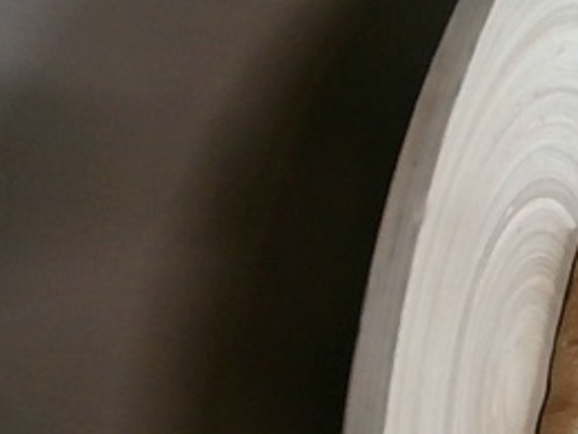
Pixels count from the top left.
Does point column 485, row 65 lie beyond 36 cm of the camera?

no

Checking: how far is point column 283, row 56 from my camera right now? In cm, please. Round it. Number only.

21

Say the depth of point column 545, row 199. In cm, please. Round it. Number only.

24

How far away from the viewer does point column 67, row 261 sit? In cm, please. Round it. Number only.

17

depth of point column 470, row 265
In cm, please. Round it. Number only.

21

